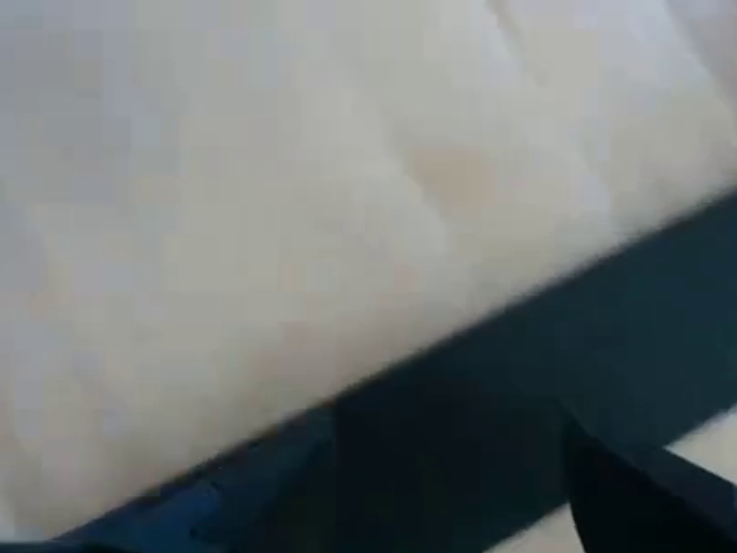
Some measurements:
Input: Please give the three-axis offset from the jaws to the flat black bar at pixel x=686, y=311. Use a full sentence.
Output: The move that takes the tool tip to the flat black bar at pixel x=686, y=311, in its own frame, is 0.066 m to the right, 0.008 m up and 0.053 m forward.
